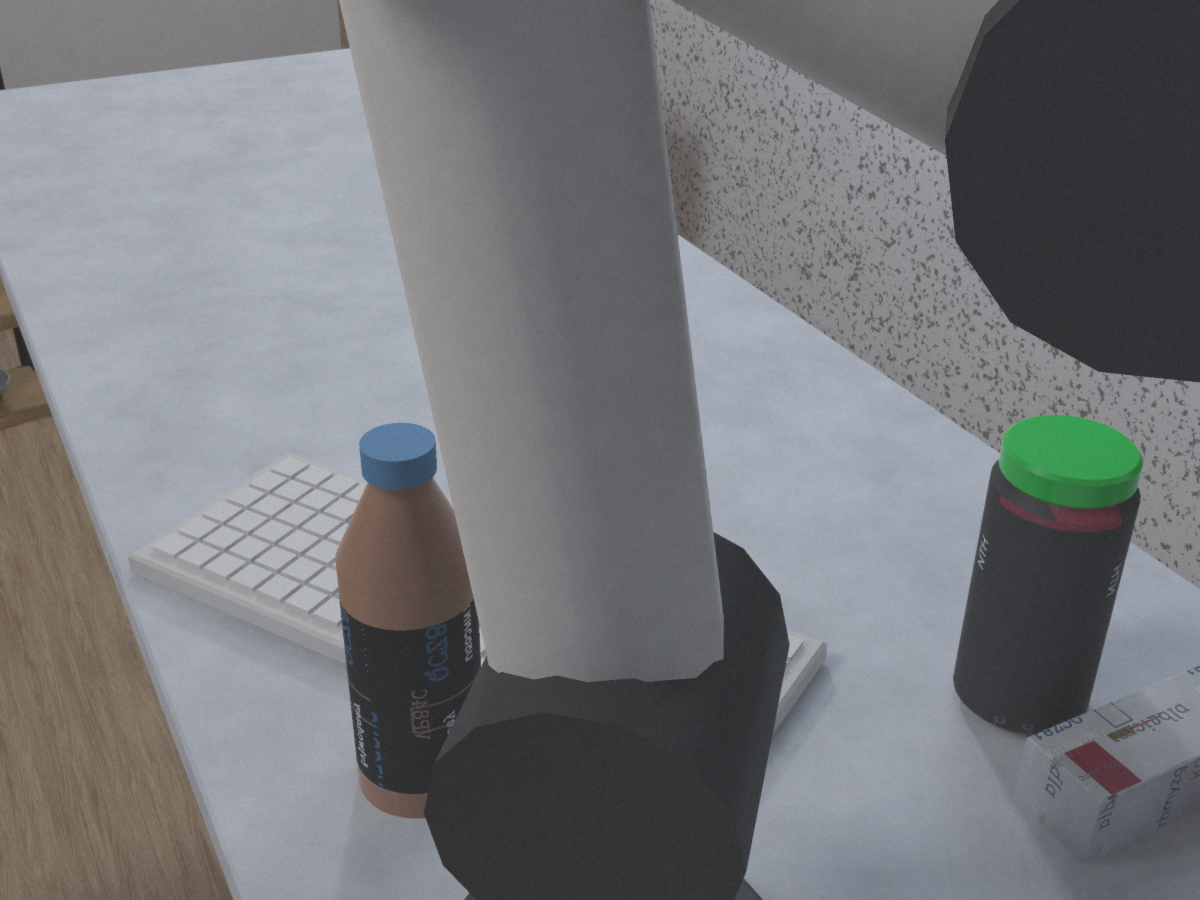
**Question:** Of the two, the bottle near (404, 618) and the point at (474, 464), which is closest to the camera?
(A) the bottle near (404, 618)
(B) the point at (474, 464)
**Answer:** B

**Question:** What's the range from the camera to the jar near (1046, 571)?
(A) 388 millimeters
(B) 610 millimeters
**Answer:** B

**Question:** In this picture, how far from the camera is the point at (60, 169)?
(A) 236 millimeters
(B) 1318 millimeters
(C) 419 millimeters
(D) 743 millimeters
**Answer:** B

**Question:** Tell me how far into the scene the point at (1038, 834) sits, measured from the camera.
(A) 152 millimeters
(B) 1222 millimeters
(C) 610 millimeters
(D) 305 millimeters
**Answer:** C

